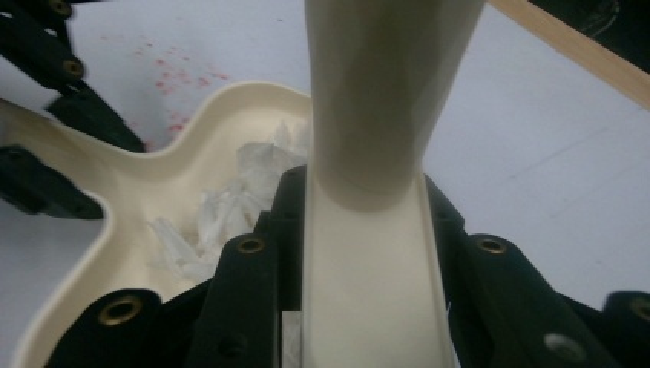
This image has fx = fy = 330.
please estimate depth for pixel <558, 39>
Tell me briefly.

Maybe 0.336 meters.

please estimate depth for pixel <269, 322>
Tell me briefly.

Maybe 0.053 meters.

please estimate depth for pixel <506, 46>
Tell me briefly.

Maybe 0.282 meters.

please estimate depth for pixel <97, 210>
Tell me briefly.

Maybe 0.134 meters.

please estimate depth for pixel <181, 16>
Tell me briefly.

Maybe 0.261 meters.

please estimate depth for pixel <123, 224>
Tell me briefly.

Maybe 0.149 meters.

depth from camera for pixel <296, 114>
Tell me briefly.

About 0.197 meters.

